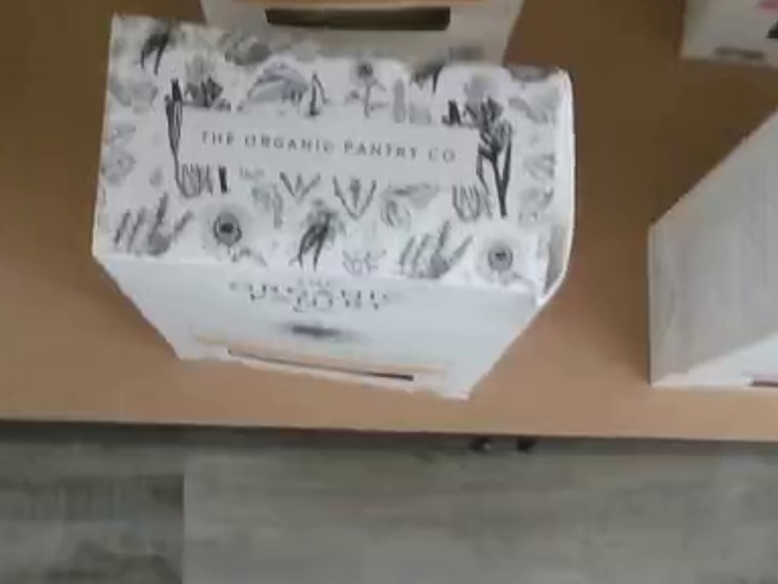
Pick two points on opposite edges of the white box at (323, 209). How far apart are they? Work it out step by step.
Physical size ≈ 12.2 cm
Endpoints: (101, 181), (569, 242)
Apparent size = √((569 - 101)² + (242 - 181)²) = 472 px
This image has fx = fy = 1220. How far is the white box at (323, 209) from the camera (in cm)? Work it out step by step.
Depth = focal length × physical size / apparent size = 1220 × 12.2 / 472 = 31.5 cm
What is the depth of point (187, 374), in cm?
49.7
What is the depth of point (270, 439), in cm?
56.8
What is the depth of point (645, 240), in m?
0.499
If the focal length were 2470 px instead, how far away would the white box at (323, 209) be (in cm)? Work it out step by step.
Depth = focal length × physical size / apparent size = 2470 × 12.2 / 472 = 63.8 cm
